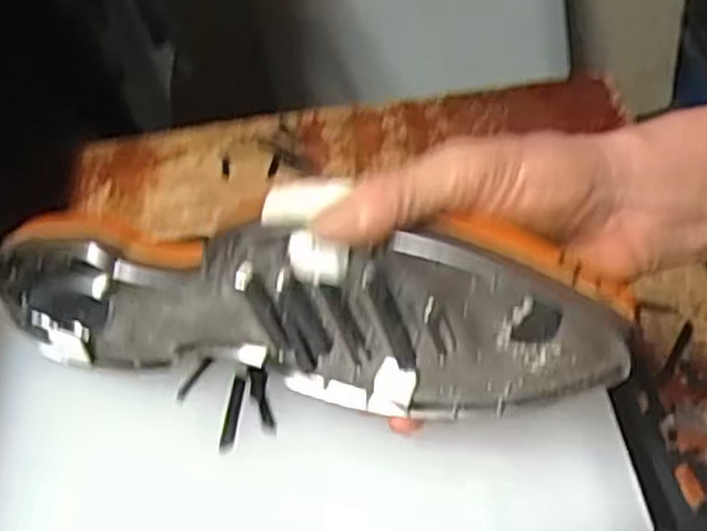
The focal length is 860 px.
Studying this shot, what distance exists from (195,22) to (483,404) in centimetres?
180.0

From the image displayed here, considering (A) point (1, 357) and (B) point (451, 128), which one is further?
(B) point (451, 128)

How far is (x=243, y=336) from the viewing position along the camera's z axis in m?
0.385

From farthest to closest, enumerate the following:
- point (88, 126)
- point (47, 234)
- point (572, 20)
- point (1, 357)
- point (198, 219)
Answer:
point (572, 20), point (88, 126), point (198, 219), point (1, 357), point (47, 234)

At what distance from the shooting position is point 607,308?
298 mm

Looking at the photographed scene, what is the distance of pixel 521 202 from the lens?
30.3cm

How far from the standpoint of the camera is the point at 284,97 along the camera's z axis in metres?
2.083

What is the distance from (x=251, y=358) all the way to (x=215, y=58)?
1767mm

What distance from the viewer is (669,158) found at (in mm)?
320

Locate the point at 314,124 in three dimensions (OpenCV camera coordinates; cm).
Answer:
(-2.8, -10.1, 62.3)

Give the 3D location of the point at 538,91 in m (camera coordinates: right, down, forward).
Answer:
(0.130, -0.122, 0.601)

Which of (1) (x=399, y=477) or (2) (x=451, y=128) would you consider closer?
(1) (x=399, y=477)

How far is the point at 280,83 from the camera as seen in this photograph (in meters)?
2.062

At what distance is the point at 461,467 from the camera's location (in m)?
0.395

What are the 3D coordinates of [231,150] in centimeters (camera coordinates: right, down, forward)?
(-8.5, -8.0, 60.7)

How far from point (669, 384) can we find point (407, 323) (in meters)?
0.183

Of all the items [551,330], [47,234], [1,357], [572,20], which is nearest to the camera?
[551,330]

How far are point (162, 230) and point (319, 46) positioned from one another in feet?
4.818

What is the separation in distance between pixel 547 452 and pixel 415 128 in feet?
0.947

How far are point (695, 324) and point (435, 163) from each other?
0.786 ft

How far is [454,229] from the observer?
0.301m

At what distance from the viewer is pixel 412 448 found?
39.9 centimetres

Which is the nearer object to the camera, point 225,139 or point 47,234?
point 47,234
